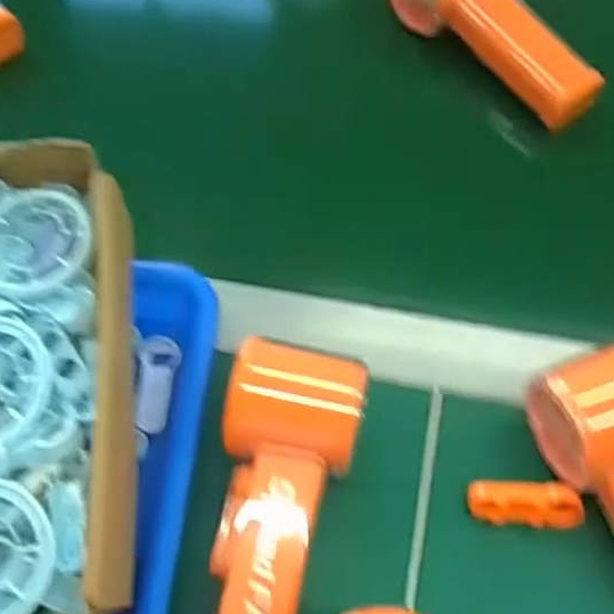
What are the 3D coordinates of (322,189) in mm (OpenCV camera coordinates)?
(14, -102, 663)

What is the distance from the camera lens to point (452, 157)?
0.648 meters

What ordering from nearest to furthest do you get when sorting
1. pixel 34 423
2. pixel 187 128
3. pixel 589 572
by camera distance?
pixel 34 423 → pixel 589 572 → pixel 187 128

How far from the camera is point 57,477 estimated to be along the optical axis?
0.304 meters

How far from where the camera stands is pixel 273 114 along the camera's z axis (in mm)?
641

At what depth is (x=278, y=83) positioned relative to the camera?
2.094 feet

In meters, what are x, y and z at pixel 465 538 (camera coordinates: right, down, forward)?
(0.076, 0.111, 0.357)

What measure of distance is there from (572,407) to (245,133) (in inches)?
15.74

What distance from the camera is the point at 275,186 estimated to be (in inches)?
25.80

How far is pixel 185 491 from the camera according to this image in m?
0.341

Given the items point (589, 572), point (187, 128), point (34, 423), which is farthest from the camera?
point (187, 128)

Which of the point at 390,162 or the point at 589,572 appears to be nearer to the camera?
the point at 589,572

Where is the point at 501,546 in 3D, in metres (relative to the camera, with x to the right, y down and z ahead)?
(0.093, 0.114, 0.355)

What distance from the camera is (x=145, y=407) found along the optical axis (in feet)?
1.240

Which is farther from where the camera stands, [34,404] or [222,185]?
[222,185]

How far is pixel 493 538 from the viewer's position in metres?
0.356

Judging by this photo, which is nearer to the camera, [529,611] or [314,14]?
[529,611]

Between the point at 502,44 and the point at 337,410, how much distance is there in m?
0.265

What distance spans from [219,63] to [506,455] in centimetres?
41.5

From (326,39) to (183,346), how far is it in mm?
355

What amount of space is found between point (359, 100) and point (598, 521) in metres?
0.414

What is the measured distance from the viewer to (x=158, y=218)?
624 millimetres

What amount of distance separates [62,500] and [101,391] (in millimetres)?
50
